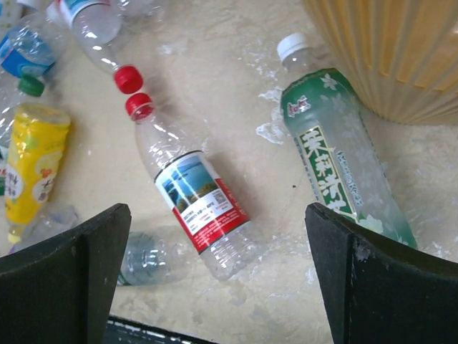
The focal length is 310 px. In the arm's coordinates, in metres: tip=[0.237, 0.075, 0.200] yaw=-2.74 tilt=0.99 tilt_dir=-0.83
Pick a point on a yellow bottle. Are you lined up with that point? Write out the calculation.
Yellow bottle: at (41, 127)
Going straight down, the gripper lands at: (302, 193)
Gap right in the picture ≈ -0.321 m
Gap up in the picture ≈ 0.085 m
Picture right, in the arm's axes = (cos(yaw), sin(yaw)) = (cos(-2.74), sin(-2.74)) = (-0.920, -0.391)
Picture up, in the arm's axes = (-sin(yaw), cos(yaw)) = (0.391, -0.920)
Move = gap right * picture right + gap up * picture up = -0.321 * (-0.920, -0.391) + 0.085 * (0.391, -0.920) = (0.329, 0.047) m
Target = tip + move = (0.237, 0.075) + (0.329, 0.047) = (0.566, 0.122) m
Length of the move = sqrt(0.329^2 + 0.047^2) = 0.332 m
Lined up (within 0.02 m)? 0.332 >= 0.02, so no
